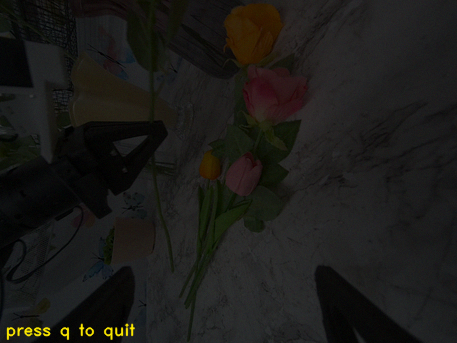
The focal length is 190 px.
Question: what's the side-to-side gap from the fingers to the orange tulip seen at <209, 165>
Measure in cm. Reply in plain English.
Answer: Laterally, the orange tulip seen at <209, 165> lies away from the gripper tips by 1.9cm left.

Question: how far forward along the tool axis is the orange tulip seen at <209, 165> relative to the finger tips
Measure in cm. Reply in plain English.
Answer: To be level with the orange tulip seen at <209, 165>, the gripper must still advance 21.2cm.

